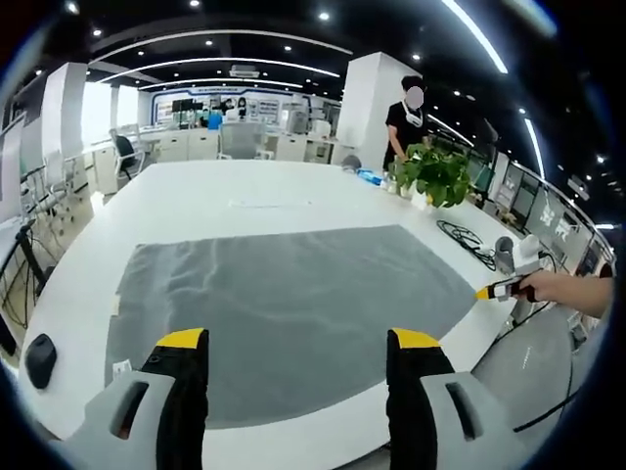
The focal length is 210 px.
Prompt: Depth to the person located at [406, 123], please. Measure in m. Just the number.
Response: 1.394

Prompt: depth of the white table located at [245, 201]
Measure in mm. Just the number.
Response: 552

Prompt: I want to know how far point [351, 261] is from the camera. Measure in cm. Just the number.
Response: 39.8

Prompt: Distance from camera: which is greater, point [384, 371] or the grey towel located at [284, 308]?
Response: grey towel located at [284, 308]

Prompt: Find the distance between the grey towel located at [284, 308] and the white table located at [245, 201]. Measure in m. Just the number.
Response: 0.366

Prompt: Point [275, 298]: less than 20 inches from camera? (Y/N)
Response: Y

